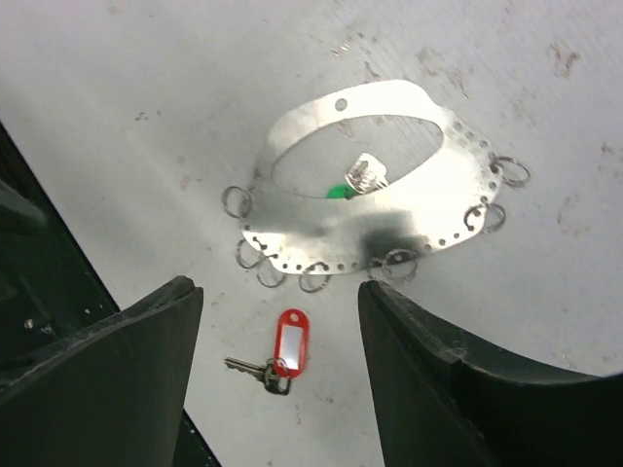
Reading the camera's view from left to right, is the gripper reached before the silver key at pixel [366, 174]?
yes

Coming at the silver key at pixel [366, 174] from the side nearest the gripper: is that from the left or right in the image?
left

